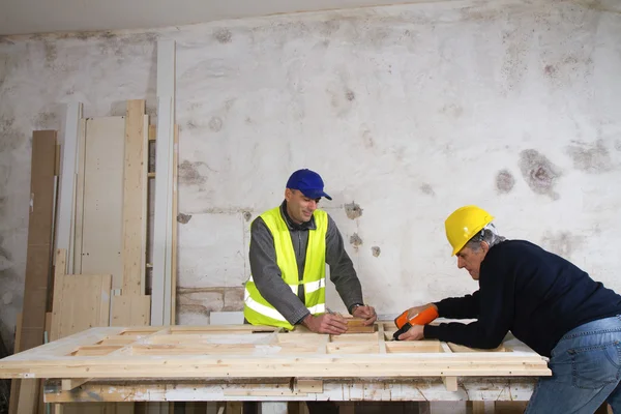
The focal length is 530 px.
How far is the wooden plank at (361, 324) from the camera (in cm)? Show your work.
Edge pixels: (347, 325), (377, 325)
True span ~ 16.2 cm
Span in the image = 377 - 347 = 30 px
Distance from the camera = focal length * true span / span in the image = 530 * 16.2 / 30 = 286.2 cm
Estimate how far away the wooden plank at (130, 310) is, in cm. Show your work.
Edge pixels: (110, 311), (150, 310)
True span ~ 31.1 cm
Span in the image = sqrt((150 - 110)**2 + (311 - 310)**2) = 40 px
Distance from the camera = focal length * true span / span in the image = 530 * 31.1 / 40 = 412.1 cm
